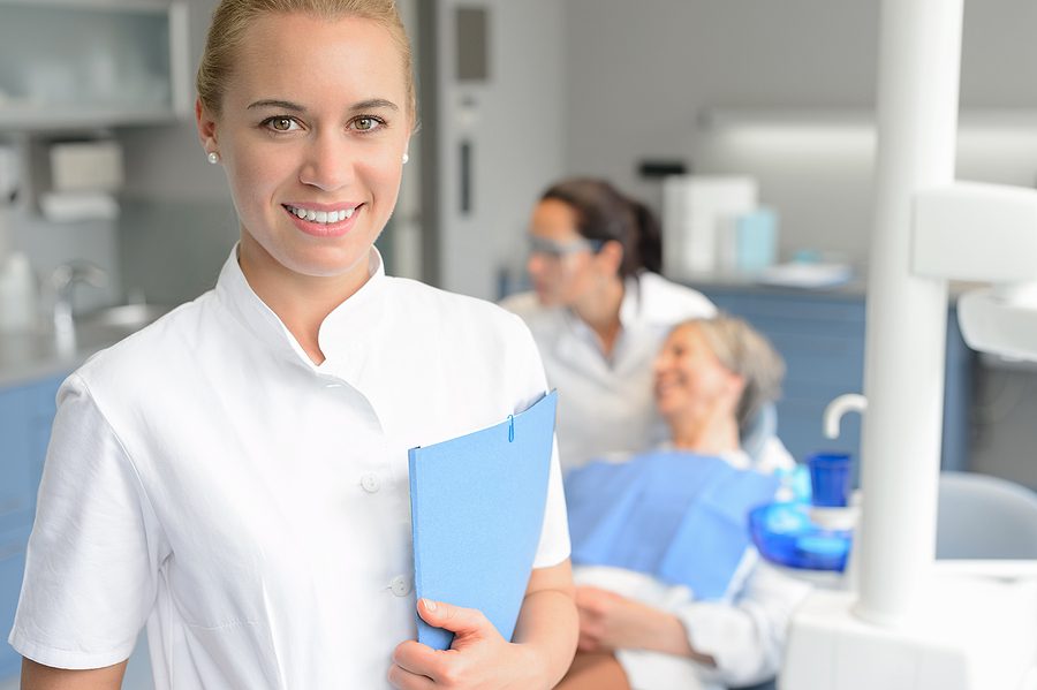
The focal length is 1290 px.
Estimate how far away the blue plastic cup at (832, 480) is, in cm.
227.3
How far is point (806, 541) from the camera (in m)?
2.236
